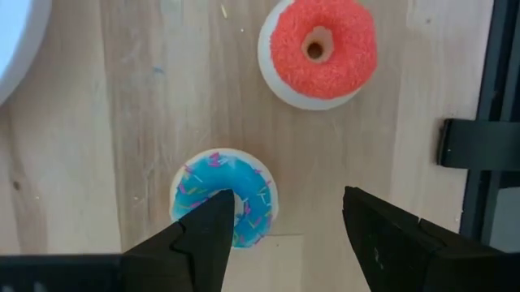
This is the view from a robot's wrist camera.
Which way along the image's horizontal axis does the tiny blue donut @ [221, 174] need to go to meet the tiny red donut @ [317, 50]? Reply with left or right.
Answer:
right
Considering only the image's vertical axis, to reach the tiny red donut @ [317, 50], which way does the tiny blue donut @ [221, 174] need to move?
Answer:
up
